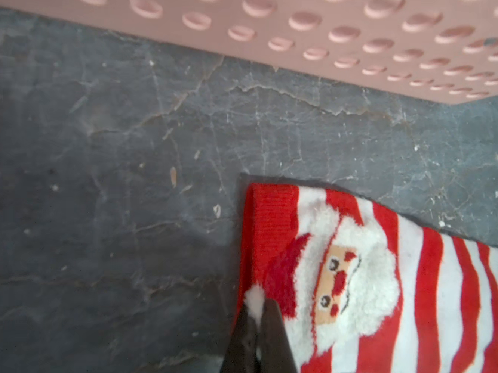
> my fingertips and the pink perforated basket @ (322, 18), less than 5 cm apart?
Nope.
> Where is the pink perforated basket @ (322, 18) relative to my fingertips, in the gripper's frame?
Right: 1.9 cm / up: 9.4 cm / forward: 2.4 cm.
